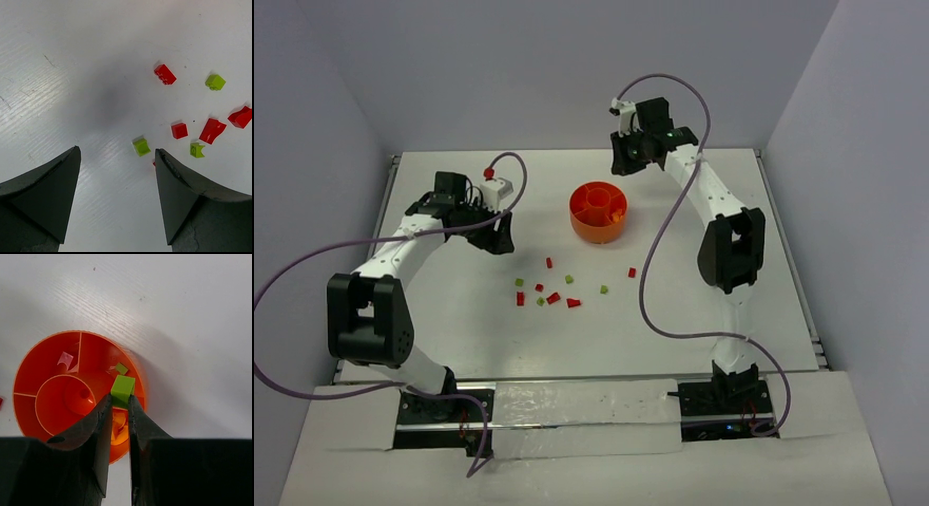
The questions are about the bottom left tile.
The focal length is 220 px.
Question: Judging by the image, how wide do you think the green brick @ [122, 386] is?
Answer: 0.015 meters

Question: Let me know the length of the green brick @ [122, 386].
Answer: 0.022 meters

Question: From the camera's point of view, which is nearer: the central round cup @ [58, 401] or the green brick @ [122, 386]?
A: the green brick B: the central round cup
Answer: A: the green brick

